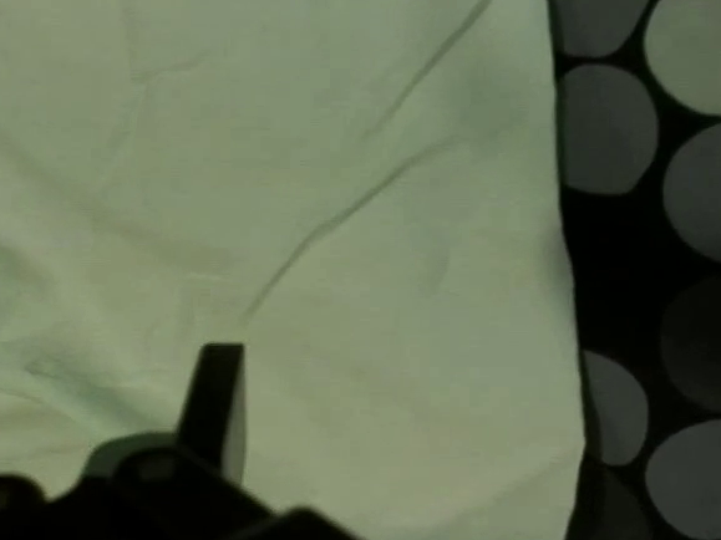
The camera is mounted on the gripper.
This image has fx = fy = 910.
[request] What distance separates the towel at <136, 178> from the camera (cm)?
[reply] 35.6 cm
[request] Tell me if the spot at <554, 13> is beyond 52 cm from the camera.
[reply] no
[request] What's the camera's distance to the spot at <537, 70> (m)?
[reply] 0.278 m
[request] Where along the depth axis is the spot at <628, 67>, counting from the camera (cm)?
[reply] 26.6 cm
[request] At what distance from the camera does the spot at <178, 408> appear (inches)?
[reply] 14.9 in
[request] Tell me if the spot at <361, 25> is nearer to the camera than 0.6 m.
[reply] yes
